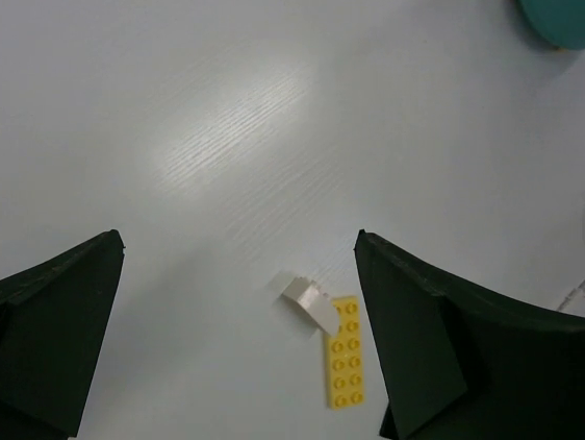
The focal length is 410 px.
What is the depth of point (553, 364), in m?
0.052
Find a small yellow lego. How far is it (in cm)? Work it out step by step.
Position in the image: (342, 348)
Edges: (341, 299), (346, 407)
Span in pixels = √((346 - 341)² + (407 - 299)²) = 108 px
Real span ≈ 9.4 cm
Distance = focal length × real span / span in pixels = 410 × 9.4 / 108 = 35.7 cm
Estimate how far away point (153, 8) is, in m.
0.330
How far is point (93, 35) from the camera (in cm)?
31.5
